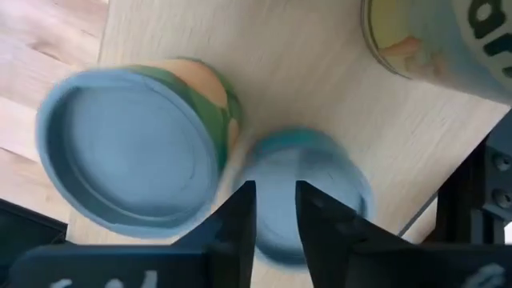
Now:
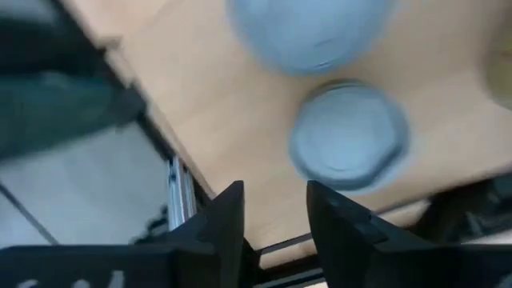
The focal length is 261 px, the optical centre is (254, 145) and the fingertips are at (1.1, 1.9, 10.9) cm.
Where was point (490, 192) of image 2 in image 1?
[488, 158]
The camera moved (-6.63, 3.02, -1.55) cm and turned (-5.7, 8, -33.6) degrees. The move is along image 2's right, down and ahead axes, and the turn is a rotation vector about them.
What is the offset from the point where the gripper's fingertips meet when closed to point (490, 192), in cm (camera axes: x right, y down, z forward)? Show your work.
Same point in image 1: (488, 158)
Lens distortion: small
Without the rotation = (488, 158) rotated by (5.7, -8, 33.6) degrees = (394, 236)
Parallax in x = 394 - 490 = -96 px
Pixels from centre = 394 - 254 = 140 px
Depth = (focal length * move right - pixels from centre * move ahead) / parallax = (261 * (-6.63) - 140 * (-1.55)) / (-96) = (-1730.43 - (-217)) / (-96) = -1513.43 / (-96) = 15.8 cm
Right of the camera ≈ 14.5 cm
Down from the camera ≈ 2.9 cm
From the fingertips = (right, down, depth) - fingertips = (14.5, 2.9, 15.8) - (1.1, 1.9, 10.9) = (13.4, 1.0, 4.9) cm
Is that point where the fingertips would close? no
